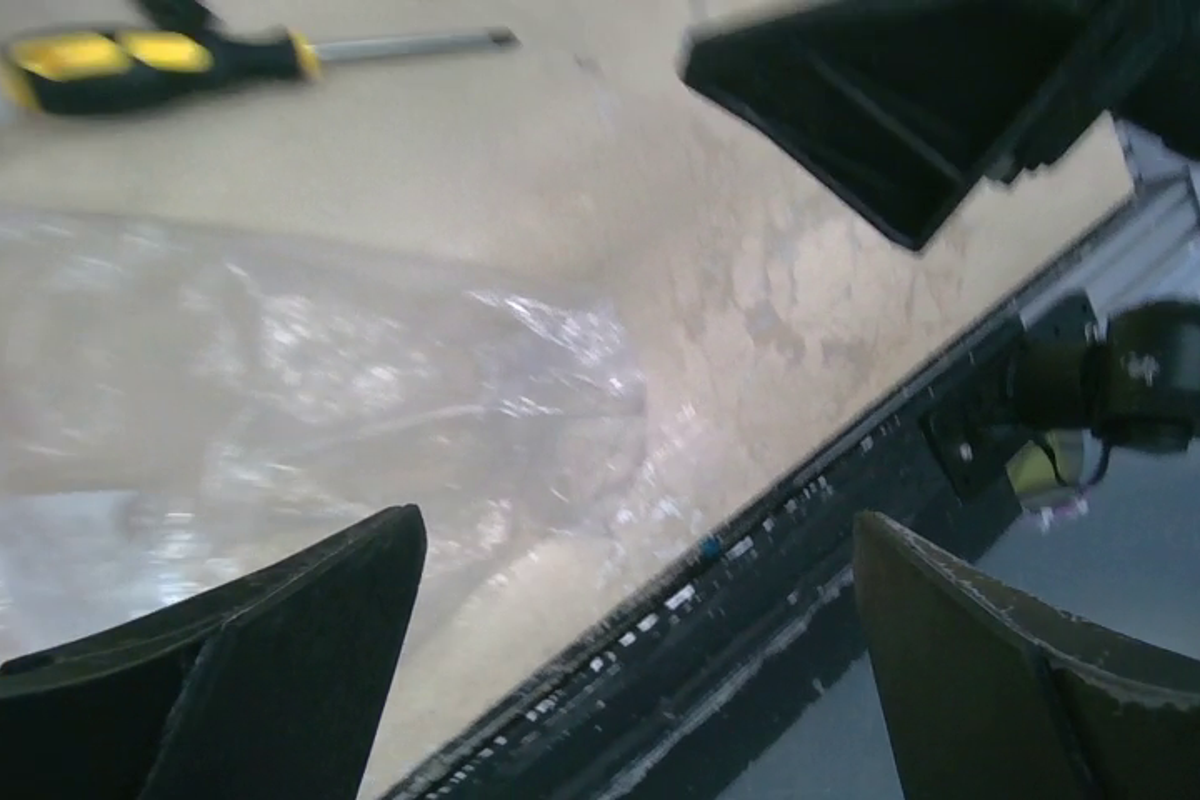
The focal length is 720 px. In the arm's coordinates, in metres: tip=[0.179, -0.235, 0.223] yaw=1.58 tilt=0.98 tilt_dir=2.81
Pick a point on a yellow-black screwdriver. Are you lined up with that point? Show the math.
Yellow-black screwdriver: at (75, 74)
Where the gripper would land if lowered straight down: (449, 476)
Error right in the picture ≈ -0.141 m
Error up in the picture ≈ 0.146 m
Picture right, in the arm's axes = (cos(yaw), sin(yaw)) = (cos(1.58), sin(1.58)) = (-0.009, 1.000)
Picture up, in the arm's axes = (-sin(yaw), cos(yaw)) = (-1.000, -0.009)
Move = error right · picture right + error up · picture up = -0.141 · (-0.009, 1.000) + 0.146 · (-1.000, -0.009) = (-0.145, -0.142) m
Goal = tip + move = (0.179, -0.235) + (-0.145, -0.142) = (0.034, -0.377) m
Length of the move = √((-0.145)² + (-0.142)²) = 0.203 m
Lined up (within 0.02 m)? 0.203 ≥ 0.02, so no
